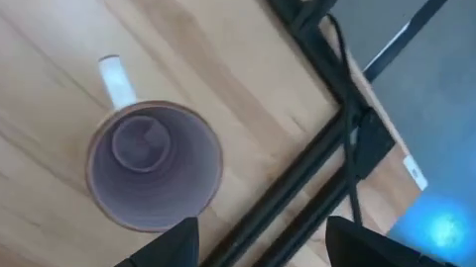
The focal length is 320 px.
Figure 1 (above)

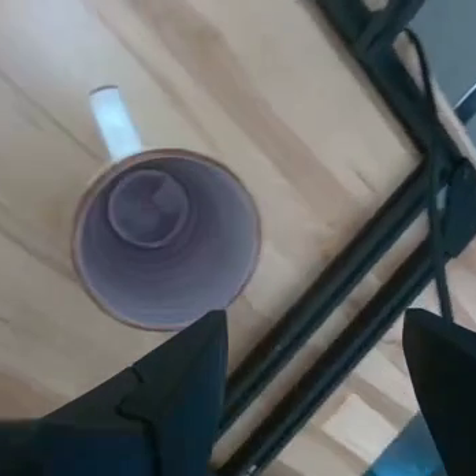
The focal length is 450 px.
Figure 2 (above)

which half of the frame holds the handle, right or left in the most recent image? Left.
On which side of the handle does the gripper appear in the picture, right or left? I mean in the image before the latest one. Right.
